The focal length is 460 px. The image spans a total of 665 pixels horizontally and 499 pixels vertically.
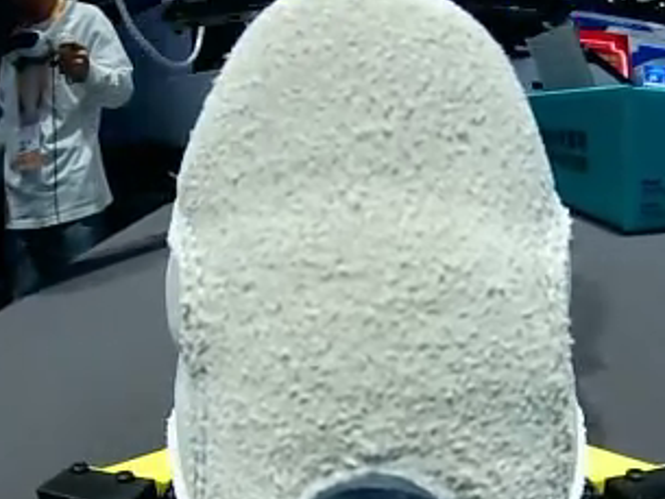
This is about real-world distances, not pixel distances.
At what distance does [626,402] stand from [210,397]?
0.167 metres

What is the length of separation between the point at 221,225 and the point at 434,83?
3.9 cm

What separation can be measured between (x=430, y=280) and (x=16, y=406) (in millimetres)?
251

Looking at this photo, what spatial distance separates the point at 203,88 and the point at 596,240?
2.510 meters

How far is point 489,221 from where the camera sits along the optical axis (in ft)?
0.212

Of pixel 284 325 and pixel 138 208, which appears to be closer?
pixel 284 325

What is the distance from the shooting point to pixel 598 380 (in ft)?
0.564

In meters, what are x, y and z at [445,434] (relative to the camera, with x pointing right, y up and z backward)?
(0.015, -0.025, -0.058)

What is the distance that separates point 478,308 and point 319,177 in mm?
29

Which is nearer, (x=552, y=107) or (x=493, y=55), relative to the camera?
(x=493, y=55)

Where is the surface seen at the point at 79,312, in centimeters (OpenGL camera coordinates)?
(-21.2, -4.9, -34.2)

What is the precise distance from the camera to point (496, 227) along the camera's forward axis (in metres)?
0.064

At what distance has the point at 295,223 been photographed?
0.216ft

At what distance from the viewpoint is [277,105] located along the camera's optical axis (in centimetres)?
6.8

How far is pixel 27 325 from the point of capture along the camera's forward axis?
322 mm

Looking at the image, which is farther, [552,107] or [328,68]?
[552,107]

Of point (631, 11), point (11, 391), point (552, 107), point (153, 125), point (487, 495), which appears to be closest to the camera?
point (487, 495)

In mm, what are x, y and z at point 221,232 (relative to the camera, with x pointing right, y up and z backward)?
(-17, 3, -68)

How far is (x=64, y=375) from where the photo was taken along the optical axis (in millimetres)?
235

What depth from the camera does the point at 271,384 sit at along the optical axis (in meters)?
0.062

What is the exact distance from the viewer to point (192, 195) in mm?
71

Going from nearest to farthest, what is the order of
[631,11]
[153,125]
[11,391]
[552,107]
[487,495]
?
[487,495] → [11,391] → [552,107] → [153,125] → [631,11]

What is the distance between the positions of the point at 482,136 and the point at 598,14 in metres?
6.951
